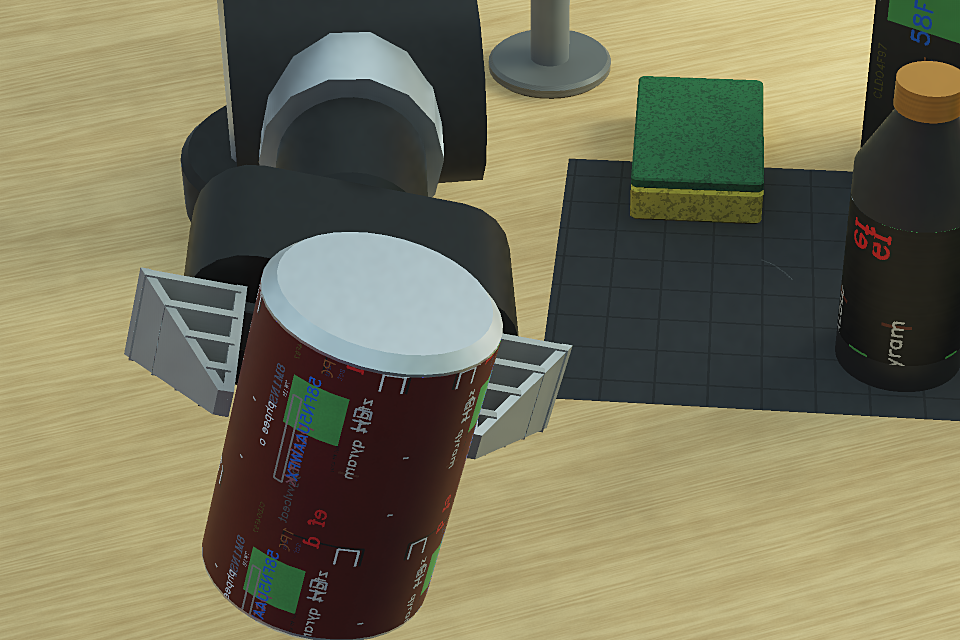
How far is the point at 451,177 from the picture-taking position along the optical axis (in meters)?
0.91

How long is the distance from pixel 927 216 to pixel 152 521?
35.6 centimetres

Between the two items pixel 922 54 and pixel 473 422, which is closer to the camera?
pixel 473 422

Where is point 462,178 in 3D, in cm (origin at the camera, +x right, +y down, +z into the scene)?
(-0.7, -5.7, 91.2)

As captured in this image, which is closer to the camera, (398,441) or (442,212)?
(398,441)

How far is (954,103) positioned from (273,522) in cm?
40.9

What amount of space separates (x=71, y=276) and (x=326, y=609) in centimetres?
45.6

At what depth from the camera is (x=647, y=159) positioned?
44.81 inches

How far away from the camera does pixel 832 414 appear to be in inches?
39.93

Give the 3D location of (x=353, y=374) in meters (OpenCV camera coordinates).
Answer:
(-0.036, 0.016, 0.647)

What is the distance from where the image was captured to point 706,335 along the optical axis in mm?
1062

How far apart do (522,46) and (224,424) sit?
351 mm

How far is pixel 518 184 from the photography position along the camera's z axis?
3.834 ft

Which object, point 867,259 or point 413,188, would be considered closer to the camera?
point 413,188

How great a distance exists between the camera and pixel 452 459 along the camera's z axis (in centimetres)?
68.1

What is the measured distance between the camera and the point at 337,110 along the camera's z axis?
0.83 meters

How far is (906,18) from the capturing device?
1.09 m
